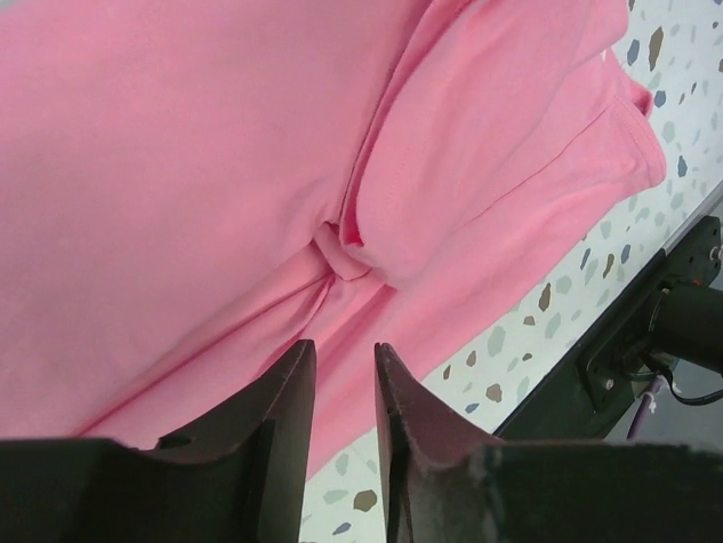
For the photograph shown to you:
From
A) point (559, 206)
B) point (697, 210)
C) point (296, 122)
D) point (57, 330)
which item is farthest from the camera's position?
point (697, 210)

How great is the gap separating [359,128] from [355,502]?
0.688 ft

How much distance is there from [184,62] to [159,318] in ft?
0.30

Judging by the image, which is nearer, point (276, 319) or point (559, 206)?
point (276, 319)

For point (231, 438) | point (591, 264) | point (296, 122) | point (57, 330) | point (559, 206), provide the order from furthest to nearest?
point (591, 264) → point (559, 206) → point (296, 122) → point (57, 330) → point (231, 438)

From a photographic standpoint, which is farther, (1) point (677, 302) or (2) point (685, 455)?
(1) point (677, 302)

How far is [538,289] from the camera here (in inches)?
11.76

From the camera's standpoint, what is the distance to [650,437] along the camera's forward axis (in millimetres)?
439

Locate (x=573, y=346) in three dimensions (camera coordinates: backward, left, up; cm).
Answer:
(-34.0, -16.5, -5.9)

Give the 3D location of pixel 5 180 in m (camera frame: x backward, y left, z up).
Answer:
(-0.139, 0.111, 0.028)

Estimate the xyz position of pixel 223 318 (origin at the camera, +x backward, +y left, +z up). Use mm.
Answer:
(-184, 57, -19)

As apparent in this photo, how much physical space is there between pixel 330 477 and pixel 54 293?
0.546ft

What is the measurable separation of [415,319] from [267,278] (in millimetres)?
91

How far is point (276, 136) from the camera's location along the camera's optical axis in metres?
0.18

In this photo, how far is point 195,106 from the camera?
16.1 centimetres

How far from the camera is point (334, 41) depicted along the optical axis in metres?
0.18

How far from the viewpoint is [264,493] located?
0.07 meters

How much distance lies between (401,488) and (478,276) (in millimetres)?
215

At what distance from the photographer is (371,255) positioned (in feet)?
0.64

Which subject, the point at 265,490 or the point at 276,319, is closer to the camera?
the point at 265,490

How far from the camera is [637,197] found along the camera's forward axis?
33.4 centimetres

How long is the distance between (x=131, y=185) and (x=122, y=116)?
23 millimetres

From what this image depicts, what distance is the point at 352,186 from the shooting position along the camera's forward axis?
18.7 centimetres
